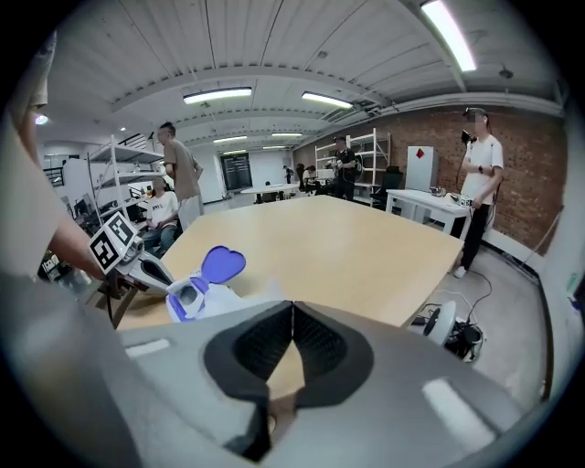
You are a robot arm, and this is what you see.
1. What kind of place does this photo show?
It shows a large indoor workspace with a brick wall, shelving and a white ceiling.
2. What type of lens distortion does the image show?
Wide fisheye distortion with dark corners
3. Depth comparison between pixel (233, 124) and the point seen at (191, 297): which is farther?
Pixel (233, 124) is the more distant one.
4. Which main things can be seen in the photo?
A light wooden table, a purple and white item, gripper jaws, a black-and-white square marker, shelves and several people are in view.
